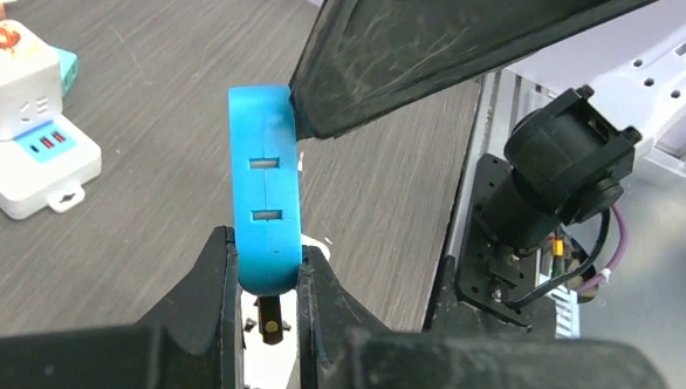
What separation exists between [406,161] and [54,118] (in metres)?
0.333

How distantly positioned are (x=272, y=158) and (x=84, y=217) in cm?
30.1

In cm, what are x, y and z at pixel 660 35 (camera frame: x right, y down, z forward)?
(38.0, -19.1, 65.0)

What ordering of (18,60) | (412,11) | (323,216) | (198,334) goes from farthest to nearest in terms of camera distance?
(323,216), (18,60), (412,11), (198,334)

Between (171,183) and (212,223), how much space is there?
51 mm

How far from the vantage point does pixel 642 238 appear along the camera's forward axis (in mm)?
591

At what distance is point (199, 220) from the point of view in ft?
1.308

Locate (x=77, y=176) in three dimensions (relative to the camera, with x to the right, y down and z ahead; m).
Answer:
(-0.201, -0.014, 0.363)

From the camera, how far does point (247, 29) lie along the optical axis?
59.0cm

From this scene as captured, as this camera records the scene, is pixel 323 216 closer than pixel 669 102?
No

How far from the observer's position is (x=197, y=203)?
40.9 cm

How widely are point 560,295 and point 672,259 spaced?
186mm

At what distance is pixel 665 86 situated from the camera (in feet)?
1.260

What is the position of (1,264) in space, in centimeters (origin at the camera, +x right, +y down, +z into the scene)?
(-23.2, 4.8, 31.9)

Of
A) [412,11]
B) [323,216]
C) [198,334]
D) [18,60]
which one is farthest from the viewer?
[323,216]

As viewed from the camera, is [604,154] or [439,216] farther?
[439,216]

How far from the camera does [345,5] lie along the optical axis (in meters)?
0.109

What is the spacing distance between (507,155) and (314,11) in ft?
1.166

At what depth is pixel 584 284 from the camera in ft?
1.658

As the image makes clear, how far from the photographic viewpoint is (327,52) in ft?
0.360

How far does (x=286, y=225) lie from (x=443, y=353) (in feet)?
0.290

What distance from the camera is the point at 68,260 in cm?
33.8
